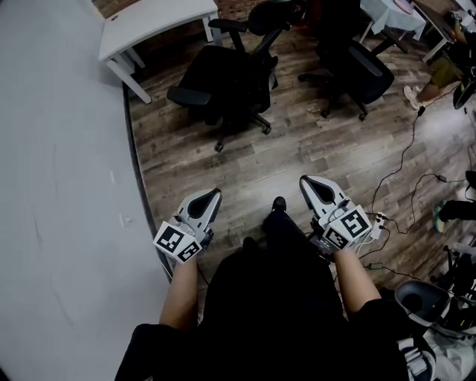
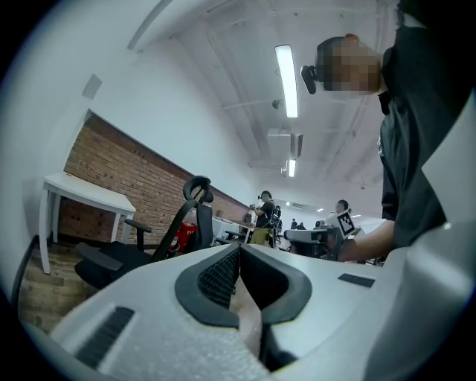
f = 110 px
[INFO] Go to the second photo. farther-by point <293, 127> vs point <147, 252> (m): 0.90
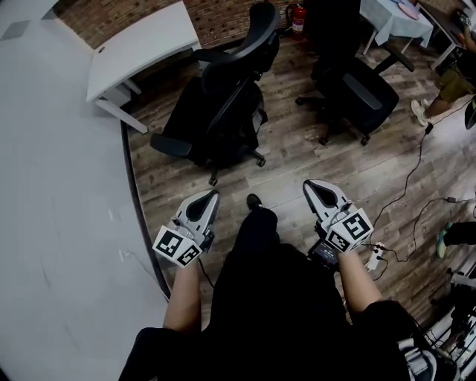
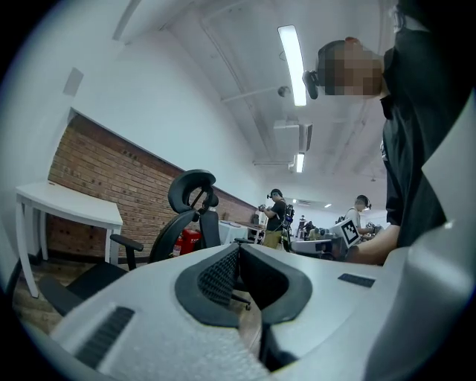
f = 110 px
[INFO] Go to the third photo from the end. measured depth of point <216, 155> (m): 2.49
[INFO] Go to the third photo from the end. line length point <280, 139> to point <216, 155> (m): 1.50
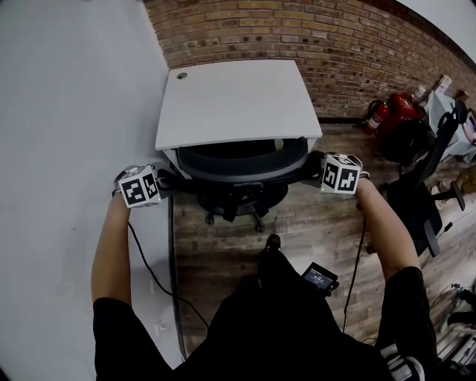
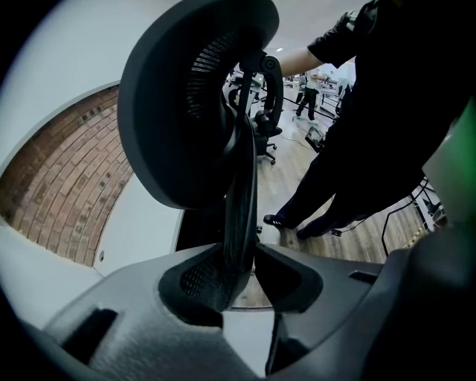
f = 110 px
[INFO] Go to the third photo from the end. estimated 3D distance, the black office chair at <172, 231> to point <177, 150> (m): 1.56
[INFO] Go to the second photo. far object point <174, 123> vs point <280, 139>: point <280, 139>
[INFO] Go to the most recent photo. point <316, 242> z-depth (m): 0.88
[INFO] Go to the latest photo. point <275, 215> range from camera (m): 1.07
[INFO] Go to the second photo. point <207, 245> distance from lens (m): 1.25
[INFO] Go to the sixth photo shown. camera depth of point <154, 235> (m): 0.37
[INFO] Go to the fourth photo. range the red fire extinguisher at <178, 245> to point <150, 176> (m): 1.10
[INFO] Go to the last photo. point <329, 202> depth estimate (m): 1.09
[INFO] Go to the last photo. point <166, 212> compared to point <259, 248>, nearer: point <259, 248>
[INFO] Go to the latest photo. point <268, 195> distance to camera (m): 1.28
